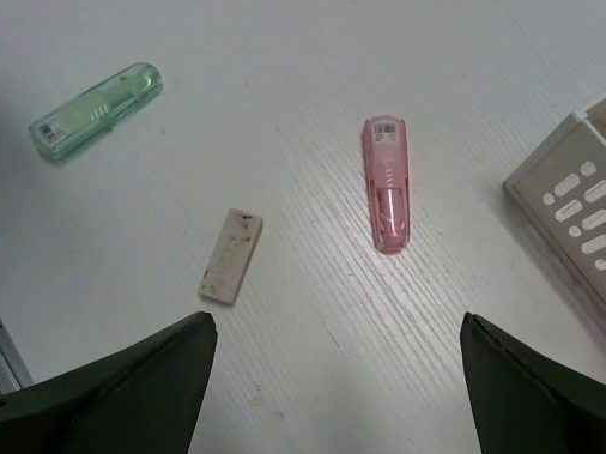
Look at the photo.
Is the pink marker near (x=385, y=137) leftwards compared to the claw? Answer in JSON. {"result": false}
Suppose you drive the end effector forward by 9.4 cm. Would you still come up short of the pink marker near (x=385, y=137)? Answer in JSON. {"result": true}
